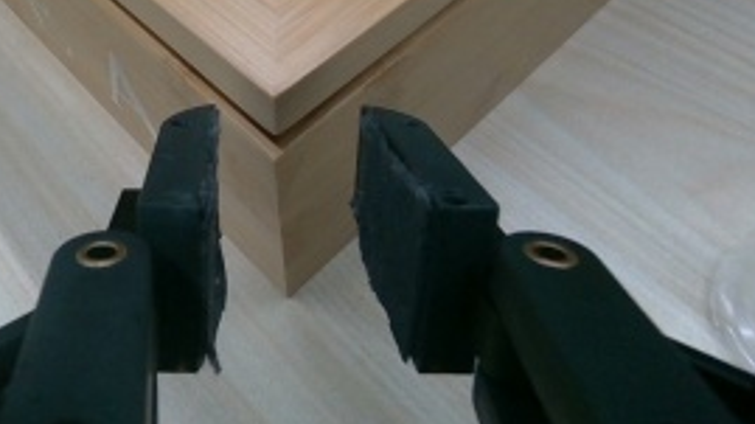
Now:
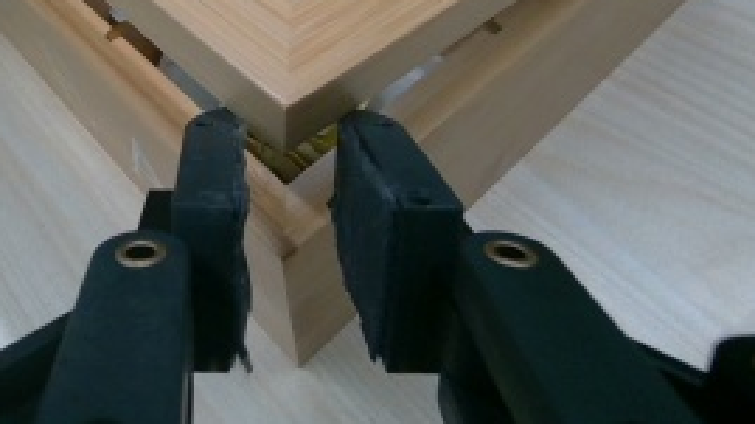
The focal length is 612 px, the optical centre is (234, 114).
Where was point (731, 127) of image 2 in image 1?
[728, 55]
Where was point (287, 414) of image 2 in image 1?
[276, 344]
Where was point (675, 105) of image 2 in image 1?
[671, 34]
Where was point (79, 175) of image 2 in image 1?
[55, 109]
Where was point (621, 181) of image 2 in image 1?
[618, 108]
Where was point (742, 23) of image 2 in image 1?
out of view
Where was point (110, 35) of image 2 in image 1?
out of view
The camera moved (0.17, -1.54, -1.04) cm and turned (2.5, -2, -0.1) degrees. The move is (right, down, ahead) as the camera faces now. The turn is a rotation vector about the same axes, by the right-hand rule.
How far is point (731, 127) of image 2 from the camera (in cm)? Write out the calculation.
Same point in image 1: (728, 55)
Lens distortion: small
With the camera's turn undone = (728, 55) rotated by (-2.5, 2, 0.1) degrees = (763, 81)
Disparity in y = 81 − 127 = -46 px
Pixels from centre = 81 − 114 = -33 px
Depth = (focal length × move down − pixels from centre × move ahead) / disparity = (612 × (-1.54) − (-33) × (-1.04)) / (-46) = (-942.48 − 34.32) / (-46) = -976.8 / (-46) = 21.2 cm
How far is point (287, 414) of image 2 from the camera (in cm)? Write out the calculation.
Same point in image 1: (276, 344)
Lens distortion: small
With the camera's turn undone = (276, 344) rotated by (-2.5, 2, 0.1) degrees = (298, 376)
Disparity in y = 376 − 414 = -38 px
Pixels from centre = 376 − 114 = 262 px
Depth = (focal length × move down − pixels from centre × move ahead) / disparity = (612 × (-1.54) − 262 × (-1.04)) / (-38) = (-942.48 − (-272.48)) / (-38) = -670 / (-38) = 17.6 cm
